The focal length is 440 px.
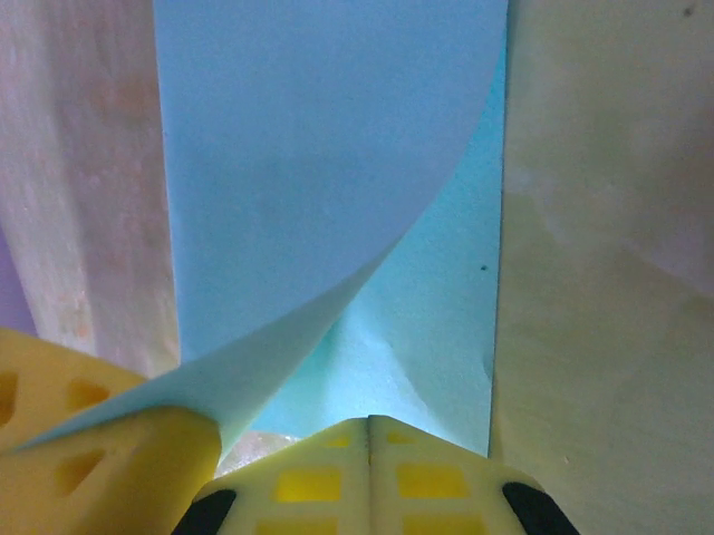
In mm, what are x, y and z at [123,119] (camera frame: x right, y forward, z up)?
(-97, 176, 61)

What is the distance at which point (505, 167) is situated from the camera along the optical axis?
0.073 m

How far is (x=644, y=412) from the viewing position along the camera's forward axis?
6.8 cm

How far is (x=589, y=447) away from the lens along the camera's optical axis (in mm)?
76

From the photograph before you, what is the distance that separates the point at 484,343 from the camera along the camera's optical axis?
0.085 metres

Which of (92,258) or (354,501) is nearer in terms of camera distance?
(354,501)

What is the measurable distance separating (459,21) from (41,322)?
0.573 metres

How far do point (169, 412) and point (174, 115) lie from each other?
110mm

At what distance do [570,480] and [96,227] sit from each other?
0.838ft

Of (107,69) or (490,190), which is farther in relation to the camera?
(107,69)

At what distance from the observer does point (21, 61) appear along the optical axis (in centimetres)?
25.4

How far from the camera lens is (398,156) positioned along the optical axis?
0.088 metres

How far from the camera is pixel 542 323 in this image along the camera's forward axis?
0.249 ft

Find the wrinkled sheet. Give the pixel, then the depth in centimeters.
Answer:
(336, 168), 10.0 centimeters

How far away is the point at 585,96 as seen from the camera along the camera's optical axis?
0.062 meters

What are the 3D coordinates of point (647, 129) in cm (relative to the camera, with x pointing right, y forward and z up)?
(3.9, 5.8, 1.9)

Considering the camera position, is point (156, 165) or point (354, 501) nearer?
point (354, 501)
